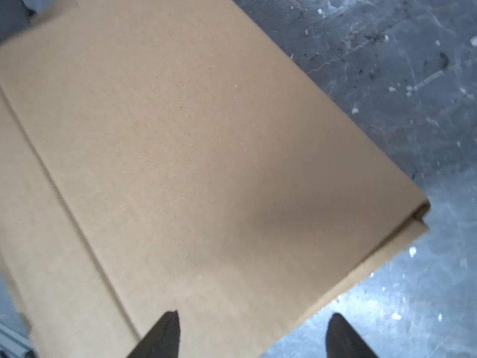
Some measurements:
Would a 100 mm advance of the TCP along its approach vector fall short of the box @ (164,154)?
no
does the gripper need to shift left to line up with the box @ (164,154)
yes
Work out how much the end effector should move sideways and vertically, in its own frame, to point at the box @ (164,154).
left by 50 mm / up by 36 mm
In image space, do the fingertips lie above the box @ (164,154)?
no
